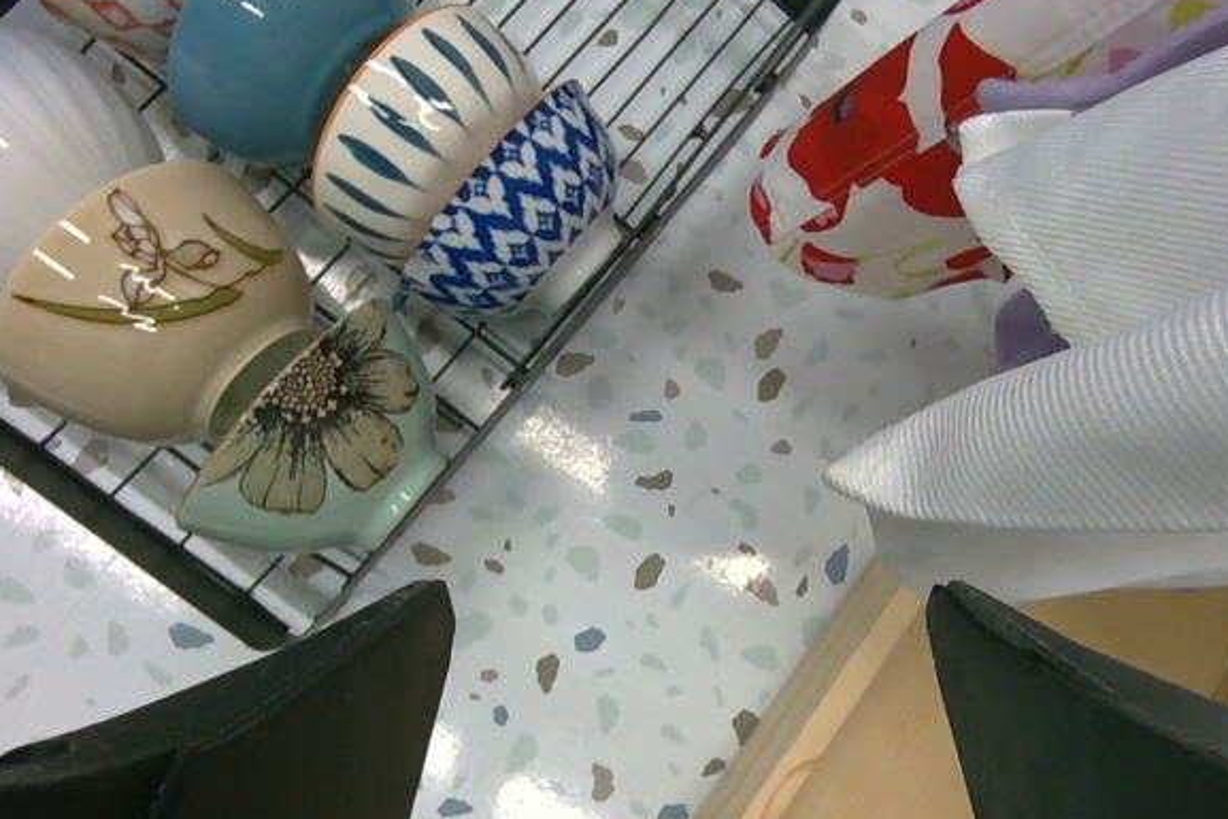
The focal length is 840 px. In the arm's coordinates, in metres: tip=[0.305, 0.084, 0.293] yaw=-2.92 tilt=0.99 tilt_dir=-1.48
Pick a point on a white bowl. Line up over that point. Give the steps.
White bowl: at (428, 107)
Going straight down, the gripper lands at: (578, 586)
Offset right in the image: about -0.067 m
Offset up in the image: about 0.177 m
Image right, in the arm's axes = (cos(yaw), sin(yaw)) = (cos(-2.92), sin(-2.92)) = (-0.976, -0.220)
Image up, in the arm's axes = (-sin(yaw), cos(yaw)) = (0.220, -0.976)
Move = offset right * image right + offset up * image up = -0.067 * (-0.976, -0.220) + 0.177 * (0.220, -0.976) = (0.104, -0.158) m
Target = tip + move = (0.305, 0.084) + (0.104, -0.158) = (0.409, -0.074) m
Length of the move = sqrt(0.104^2 + (-0.158)^2) = 0.189 m
Already lined up (within 0.02 m)? 0.189 >= 0.02, so no
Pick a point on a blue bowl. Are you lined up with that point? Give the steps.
Blue bowl: at (545, 181)
Going straight down, the gripper lands at: (578, 586)
Offset right in the image: about -0.023 m
Offset up in the image: about 0.154 m
Image right, in the arm's axes = (cos(yaw), sin(yaw)) = (cos(-2.92), sin(-2.92)) = (-0.976, -0.220)
Image up, in the arm's axes = (-sin(yaw), cos(yaw)) = (0.220, -0.976)
Move = offset right * image right + offset up * image up = -0.023 * (-0.976, -0.220) + 0.154 * (0.220, -0.976) = (0.056, -0.145) m
Target = tip + move = (0.305, 0.084) + (0.056, -0.145) = (0.361, -0.061) m
Length of the move = sqrt(0.056^2 + (-0.145)^2) = 0.155 m
Lined up (within 0.02 m)? 0.155 >= 0.02, so no
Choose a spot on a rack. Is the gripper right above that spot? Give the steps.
Rack: at (679, 58)
Going straight down, the gripper lands at: (578, 586)
Offset right in the image: about 0.048 m
Offset up in the image: about 0.282 m
Image right, in the arm's axes = (cos(yaw), sin(yaw)) = (cos(-2.92), sin(-2.92)) = (-0.976, -0.220)
Image up, in the arm's axes = (-sin(yaw), cos(yaw)) = (0.220, -0.976)
Move = offset right * image right + offset up * image up = 0.048 * (-0.976, -0.220) + 0.282 * (0.220, -0.976) = (0.015, -0.286) m
Target = tip + move = (0.305, 0.084) + (0.015, -0.286) = (0.320, -0.202) m
Length of the move = sqrt(0.015^2 + (-0.286)^2) = 0.286 m
Lined up (within 0.02 m)? 0.286 >= 0.02, so no
